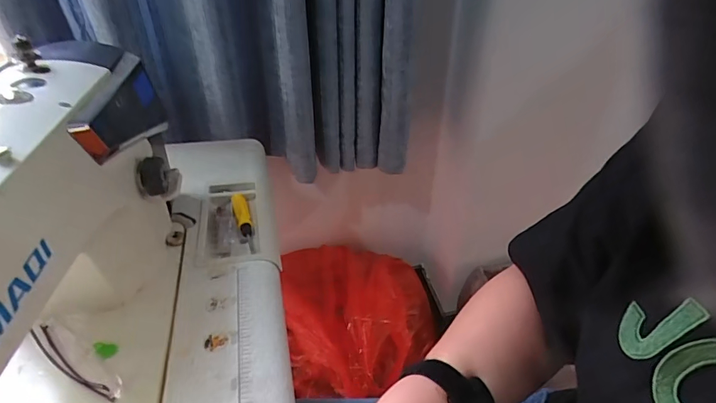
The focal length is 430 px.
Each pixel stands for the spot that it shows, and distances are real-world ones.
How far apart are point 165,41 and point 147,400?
0.664 m

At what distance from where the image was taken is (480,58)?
99.4cm

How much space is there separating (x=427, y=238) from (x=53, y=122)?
1129 millimetres

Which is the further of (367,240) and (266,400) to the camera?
(367,240)

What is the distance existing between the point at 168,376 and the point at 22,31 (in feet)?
1.999

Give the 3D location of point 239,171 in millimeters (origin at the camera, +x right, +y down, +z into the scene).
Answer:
(-195, -50, 703)

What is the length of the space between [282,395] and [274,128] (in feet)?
2.251

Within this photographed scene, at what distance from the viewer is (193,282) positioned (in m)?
0.493

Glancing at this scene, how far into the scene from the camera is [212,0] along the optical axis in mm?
749

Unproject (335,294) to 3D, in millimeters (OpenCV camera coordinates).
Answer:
(-61, 247, 1135)

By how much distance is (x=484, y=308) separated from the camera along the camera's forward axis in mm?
369

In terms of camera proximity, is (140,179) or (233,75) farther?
(233,75)

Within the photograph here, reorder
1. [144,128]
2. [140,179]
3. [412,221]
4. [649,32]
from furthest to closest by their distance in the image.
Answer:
1. [412,221]
2. [649,32]
3. [144,128]
4. [140,179]

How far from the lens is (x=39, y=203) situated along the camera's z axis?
29.6 centimetres

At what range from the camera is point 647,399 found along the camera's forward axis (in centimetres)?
23.0

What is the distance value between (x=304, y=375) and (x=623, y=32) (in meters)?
1.038

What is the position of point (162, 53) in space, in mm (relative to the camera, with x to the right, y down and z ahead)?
(-367, -279, 801)

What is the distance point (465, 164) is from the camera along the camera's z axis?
1196 mm

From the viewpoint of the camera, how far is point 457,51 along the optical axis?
3.200 feet

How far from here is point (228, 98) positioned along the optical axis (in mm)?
867

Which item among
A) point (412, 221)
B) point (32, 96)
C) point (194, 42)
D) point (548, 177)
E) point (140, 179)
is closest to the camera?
point (32, 96)

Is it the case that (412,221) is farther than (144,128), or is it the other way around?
(412,221)

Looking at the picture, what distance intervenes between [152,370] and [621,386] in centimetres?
38.4
